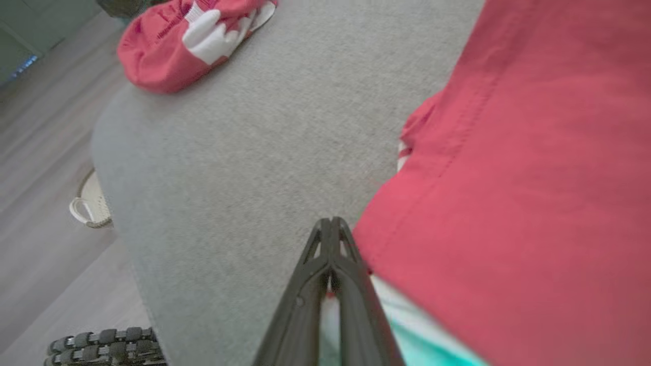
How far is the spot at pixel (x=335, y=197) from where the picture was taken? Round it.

About 12 cm from the camera.

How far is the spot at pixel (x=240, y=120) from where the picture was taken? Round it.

About 17 cm from the camera.

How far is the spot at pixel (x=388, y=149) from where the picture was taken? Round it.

About 12 cm from the camera.

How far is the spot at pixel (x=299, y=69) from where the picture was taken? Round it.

About 17 cm from the camera.

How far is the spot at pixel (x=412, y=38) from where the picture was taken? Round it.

About 15 cm from the camera.

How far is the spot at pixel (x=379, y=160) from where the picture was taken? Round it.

About 12 cm from the camera.

